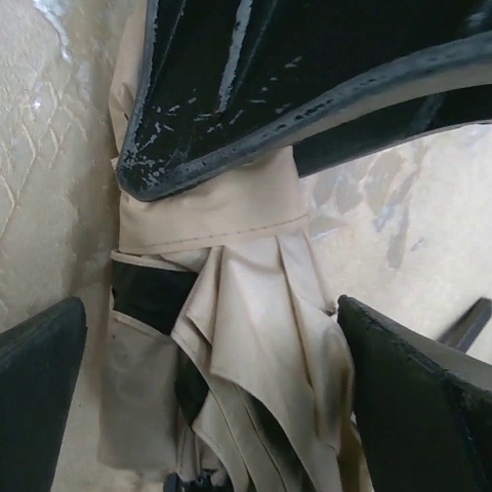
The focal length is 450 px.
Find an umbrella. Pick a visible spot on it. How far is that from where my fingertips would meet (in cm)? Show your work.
Where the fingertips would meet: pixel (210, 331), depth: about 14.8 cm
Umbrella: pixel (227, 376), depth: about 10.6 cm
Ahead = object depth - fingertip depth = 10.6 - 14.8 = -4.2 cm
Right of the fingertips: about 0.5 cm
Down from the fingertips: about 0.3 cm
Total distance = sqrt(ahead^2 + right^2 + down^2) = sqrt((-4.2)^2 + 0.5^2 + 0.3^2) = 4.2 cm
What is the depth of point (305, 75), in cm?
8.0
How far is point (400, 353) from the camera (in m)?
0.099
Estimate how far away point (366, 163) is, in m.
0.200
